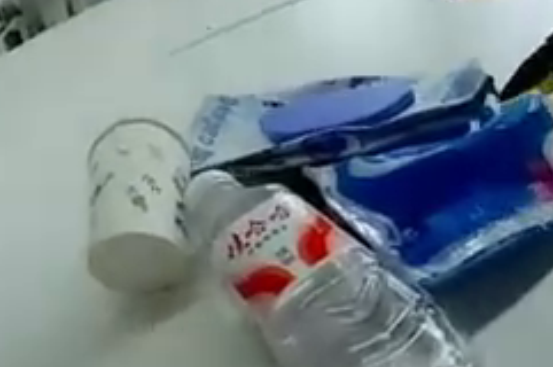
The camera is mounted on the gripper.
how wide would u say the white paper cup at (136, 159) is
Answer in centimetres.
It's about 4.8 cm across.

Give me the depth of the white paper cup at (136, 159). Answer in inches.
Roughly 9.8 in from the viewpoint.

